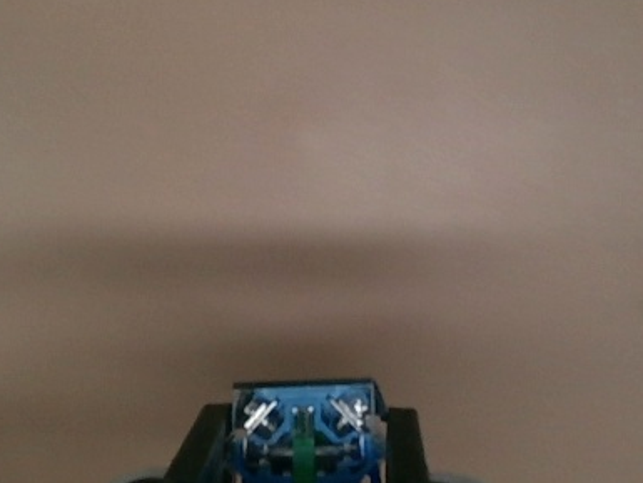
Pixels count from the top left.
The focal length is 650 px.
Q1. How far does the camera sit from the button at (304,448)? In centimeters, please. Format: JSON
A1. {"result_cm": 14.2}

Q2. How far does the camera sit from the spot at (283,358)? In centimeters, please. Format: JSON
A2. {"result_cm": 43.7}

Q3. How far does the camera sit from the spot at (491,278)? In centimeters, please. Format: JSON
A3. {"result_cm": 42.3}

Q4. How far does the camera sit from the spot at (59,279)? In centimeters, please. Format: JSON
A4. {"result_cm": 44.6}

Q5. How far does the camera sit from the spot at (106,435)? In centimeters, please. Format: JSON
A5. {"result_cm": 44.9}

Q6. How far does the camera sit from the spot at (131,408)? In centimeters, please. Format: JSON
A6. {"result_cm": 44.7}

